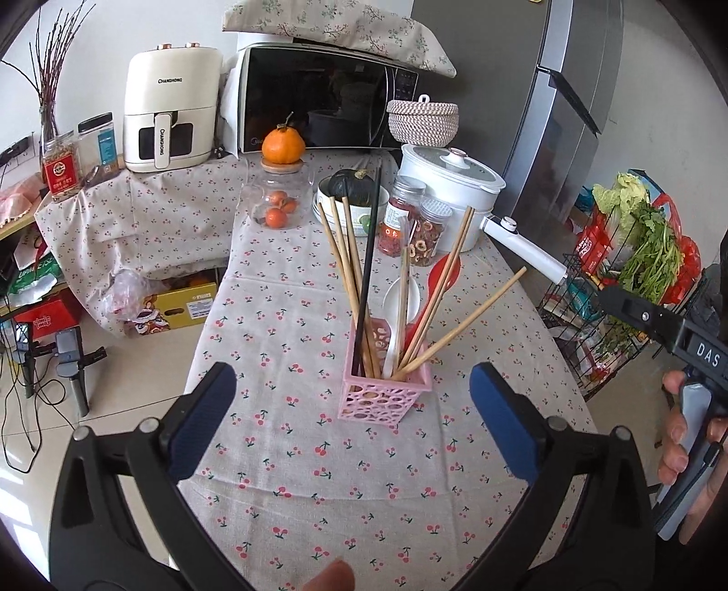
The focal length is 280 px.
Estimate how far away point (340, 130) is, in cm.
61.1
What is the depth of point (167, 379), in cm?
55.5
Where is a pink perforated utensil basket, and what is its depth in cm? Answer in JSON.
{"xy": [367, 398], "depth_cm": 24.9}
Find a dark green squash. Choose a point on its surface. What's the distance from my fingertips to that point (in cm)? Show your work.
Where the fingertips would meet: pixel (351, 359), depth: about 13.1 cm
Dark green squash: pixel (350, 183), depth: about 51.9 cm
Ahead = object depth - fingertip depth = 51.9 - 13.1 = 38.8 cm
Right of the fingertips: about -0.3 cm
Down from the fingertips: about -23.4 cm
Total distance = sqrt(ahead^2 + right^2 + down^2) = sqrt(38.8^2 + (-0.3)^2 + (-23.4)^2) = 45.3 cm
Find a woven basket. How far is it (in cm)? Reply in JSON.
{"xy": [423, 122], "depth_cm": 50.0}
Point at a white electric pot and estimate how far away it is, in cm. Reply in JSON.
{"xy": [456, 179], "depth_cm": 44.8}
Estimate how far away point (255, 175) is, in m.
0.604
